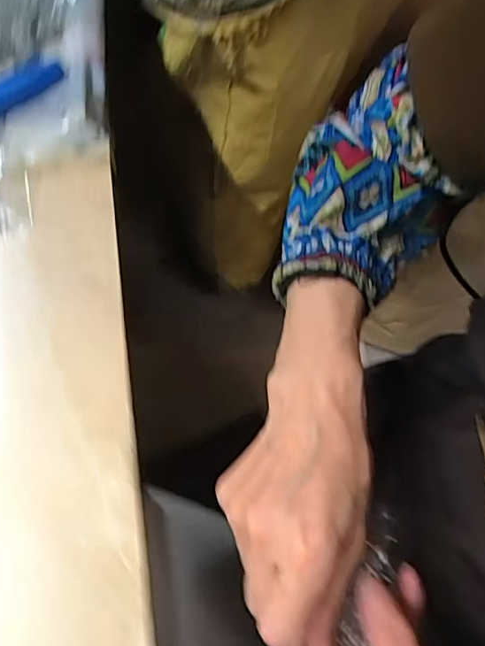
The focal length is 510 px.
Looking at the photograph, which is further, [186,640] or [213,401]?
[213,401]

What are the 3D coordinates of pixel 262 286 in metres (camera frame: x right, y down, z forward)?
(0.045, -0.084, 1.191)

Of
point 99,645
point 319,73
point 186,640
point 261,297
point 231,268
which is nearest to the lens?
point 99,645

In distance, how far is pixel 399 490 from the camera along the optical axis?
394 mm

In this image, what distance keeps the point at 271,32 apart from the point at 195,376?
0.828 m

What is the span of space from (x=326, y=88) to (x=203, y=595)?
78.5cm

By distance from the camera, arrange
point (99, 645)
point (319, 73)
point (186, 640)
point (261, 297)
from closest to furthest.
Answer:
point (99, 645), point (186, 640), point (319, 73), point (261, 297)

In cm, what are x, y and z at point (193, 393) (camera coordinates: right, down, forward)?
(-12.6, 18.0, 130.1)

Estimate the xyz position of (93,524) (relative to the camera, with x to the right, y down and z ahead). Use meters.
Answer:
(-0.083, 0.112, 0.279)

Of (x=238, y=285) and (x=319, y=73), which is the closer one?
(x=319, y=73)

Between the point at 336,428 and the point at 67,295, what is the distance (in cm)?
22.0

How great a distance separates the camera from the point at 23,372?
334 mm

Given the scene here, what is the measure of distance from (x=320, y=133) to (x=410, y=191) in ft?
0.239

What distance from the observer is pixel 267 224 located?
103.3cm

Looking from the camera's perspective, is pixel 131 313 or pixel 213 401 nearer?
pixel 131 313

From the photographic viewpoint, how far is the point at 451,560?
1.201 ft

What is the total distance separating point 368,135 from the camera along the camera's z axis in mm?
345

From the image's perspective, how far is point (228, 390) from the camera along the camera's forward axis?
1315mm

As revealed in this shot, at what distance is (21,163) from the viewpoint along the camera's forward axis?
1.426ft

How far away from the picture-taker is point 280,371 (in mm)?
299

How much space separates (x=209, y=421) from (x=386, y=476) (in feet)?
3.138

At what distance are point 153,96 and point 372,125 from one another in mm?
673

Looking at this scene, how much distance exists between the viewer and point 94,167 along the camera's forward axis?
441 millimetres
